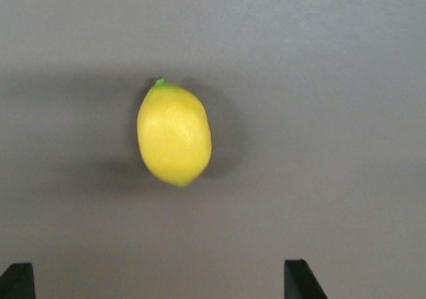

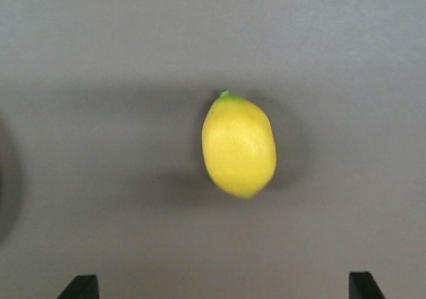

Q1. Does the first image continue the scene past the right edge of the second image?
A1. Yes

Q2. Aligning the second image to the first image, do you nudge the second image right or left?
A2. Left

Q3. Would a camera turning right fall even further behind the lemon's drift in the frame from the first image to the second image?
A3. No

